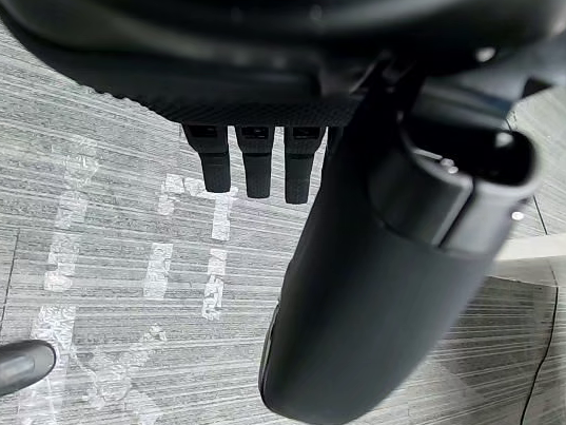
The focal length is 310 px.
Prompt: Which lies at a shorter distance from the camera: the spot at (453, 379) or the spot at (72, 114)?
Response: spot at (72, 114)

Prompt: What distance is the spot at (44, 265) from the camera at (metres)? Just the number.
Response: 0.520

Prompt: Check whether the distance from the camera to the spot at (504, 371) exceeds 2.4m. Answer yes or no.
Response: no

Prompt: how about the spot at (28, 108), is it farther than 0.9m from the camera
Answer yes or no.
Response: no

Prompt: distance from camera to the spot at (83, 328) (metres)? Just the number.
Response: 0.535

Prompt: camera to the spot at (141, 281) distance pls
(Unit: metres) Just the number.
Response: 0.599

